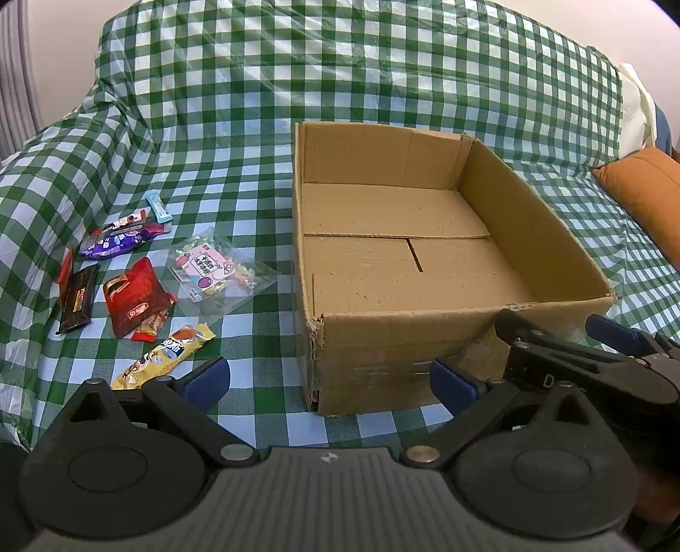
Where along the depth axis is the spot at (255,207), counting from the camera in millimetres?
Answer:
The camera is 478 mm from the spot at (255,207).
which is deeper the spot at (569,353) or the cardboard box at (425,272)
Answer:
The cardboard box at (425,272) is the farther one.
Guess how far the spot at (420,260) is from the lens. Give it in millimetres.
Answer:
I'd estimate 374 mm.
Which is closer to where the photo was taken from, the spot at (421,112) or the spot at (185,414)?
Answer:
It's the spot at (185,414).
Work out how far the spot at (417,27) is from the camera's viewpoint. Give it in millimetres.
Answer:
It's 491 mm away.
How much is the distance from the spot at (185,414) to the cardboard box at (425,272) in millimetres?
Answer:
I'd say 330 mm.
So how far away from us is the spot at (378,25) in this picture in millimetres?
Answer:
485 mm, roughly.
